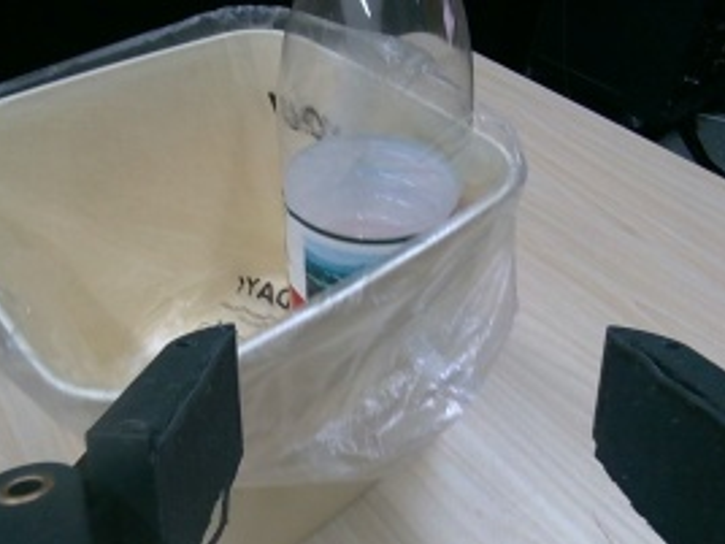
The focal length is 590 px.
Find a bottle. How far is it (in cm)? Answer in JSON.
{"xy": [374, 87], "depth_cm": 15.7}
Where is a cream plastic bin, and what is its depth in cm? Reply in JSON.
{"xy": [96, 182], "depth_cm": 24.9}
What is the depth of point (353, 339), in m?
0.162
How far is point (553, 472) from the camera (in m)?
0.276
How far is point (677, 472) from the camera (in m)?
0.079
